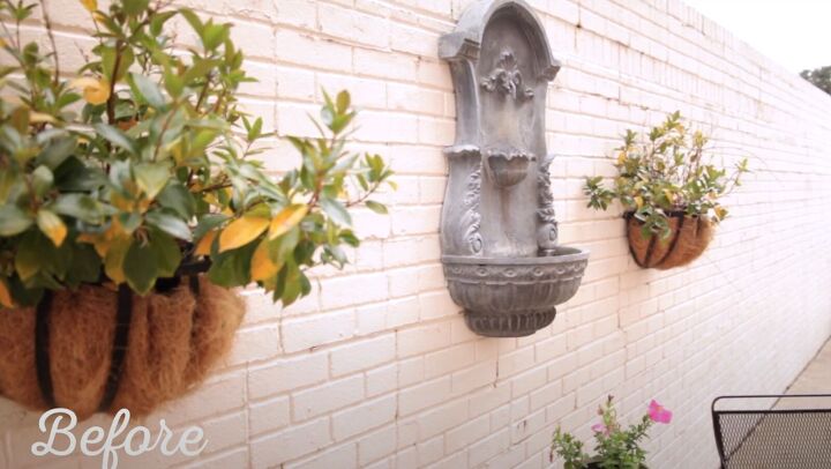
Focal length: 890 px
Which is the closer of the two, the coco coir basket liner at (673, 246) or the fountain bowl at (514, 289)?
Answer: Of the coco coir basket liner at (673, 246) and the fountain bowl at (514, 289), nearest the camera position is the fountain bowl.
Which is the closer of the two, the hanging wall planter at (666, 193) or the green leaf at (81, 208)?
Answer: Of the hanging wall planter at (666, 193) and the green leaf at (81, 208), nearest the camera position is the green leaf.
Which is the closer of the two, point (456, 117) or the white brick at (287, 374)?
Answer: Of point (456, 117) and the white brick at (287, 374), nearest the camera position is the white brick at (287, 374).
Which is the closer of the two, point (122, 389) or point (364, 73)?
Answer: Of point (122, 389) and point (364, 73), nearest the camera position is point (122, 389).
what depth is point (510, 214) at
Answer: Point (510, 214) sits 2.51 m from the camera.
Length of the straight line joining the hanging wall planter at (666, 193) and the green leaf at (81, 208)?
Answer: Straight-line distance, the hanging wall planter at (666, 193) to the green leaf at (81, 208): 2.11 m.
